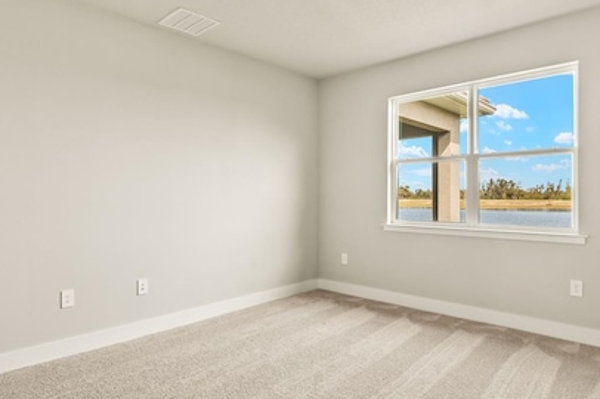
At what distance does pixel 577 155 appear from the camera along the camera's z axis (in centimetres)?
314

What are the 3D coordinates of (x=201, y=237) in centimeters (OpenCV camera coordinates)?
(-89, 34, 360)

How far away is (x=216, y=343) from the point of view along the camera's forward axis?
2.99 m

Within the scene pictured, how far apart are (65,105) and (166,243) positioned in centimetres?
128

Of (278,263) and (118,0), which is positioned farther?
(278,263)

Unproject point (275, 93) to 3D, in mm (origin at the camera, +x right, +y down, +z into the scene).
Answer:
(-268, -1134, 4323)

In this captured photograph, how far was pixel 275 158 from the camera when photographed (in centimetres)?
432

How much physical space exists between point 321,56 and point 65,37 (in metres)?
2.27

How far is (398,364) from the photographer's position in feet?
8.75

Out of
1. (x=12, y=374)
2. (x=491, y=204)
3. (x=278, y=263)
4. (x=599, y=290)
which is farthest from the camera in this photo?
(x=278, y=263)

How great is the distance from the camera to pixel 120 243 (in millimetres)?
3041

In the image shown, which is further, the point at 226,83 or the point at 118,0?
the point at 226,83

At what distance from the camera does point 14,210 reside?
99.1 inches

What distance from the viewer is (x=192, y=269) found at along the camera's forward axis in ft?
11.6

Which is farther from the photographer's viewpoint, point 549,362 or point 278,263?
point 278,263

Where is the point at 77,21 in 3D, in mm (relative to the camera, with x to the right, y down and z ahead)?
(-1590, -1269, 2832)

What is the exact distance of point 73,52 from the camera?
2.81m

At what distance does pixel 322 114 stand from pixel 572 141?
8.27 feet

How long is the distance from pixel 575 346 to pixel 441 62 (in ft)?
8.58

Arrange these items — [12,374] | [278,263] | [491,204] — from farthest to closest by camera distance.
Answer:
[278,263]
[491,204]
[12,374]

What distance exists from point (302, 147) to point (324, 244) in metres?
1.18

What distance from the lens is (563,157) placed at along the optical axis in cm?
326

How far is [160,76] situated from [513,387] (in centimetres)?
333
